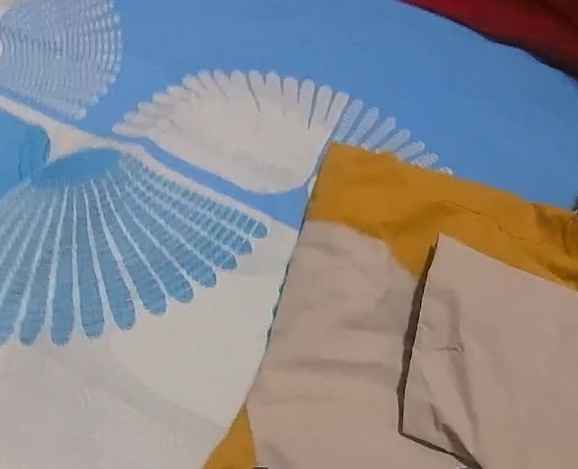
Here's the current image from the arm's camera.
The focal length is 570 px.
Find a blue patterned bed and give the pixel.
[4, 232]
